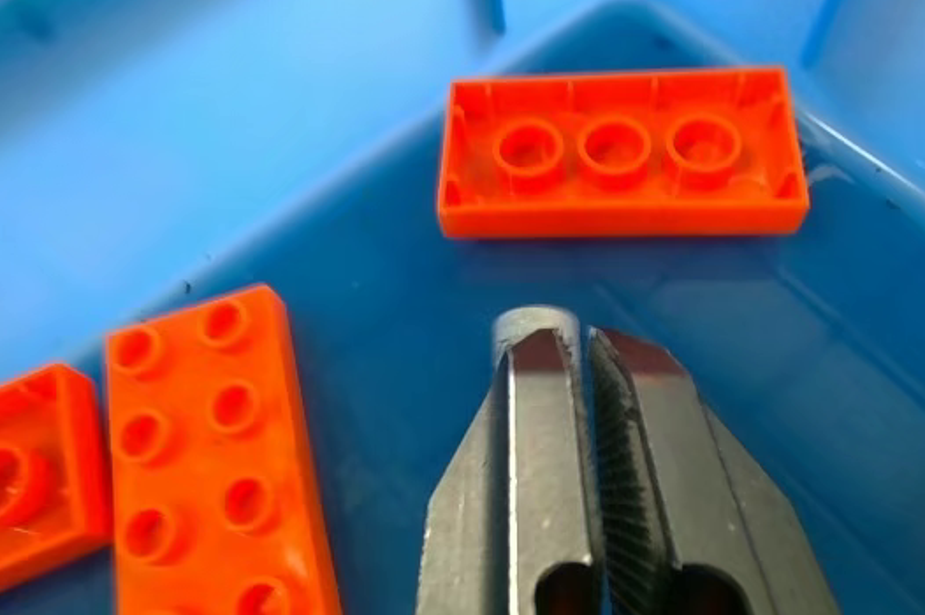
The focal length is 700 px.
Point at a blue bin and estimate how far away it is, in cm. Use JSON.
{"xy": [190, 113], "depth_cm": 11.4}
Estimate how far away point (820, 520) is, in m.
0.104
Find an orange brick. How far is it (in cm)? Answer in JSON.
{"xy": [222, 549], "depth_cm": 10.1}
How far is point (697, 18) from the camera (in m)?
0.140
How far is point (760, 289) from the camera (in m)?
0.119
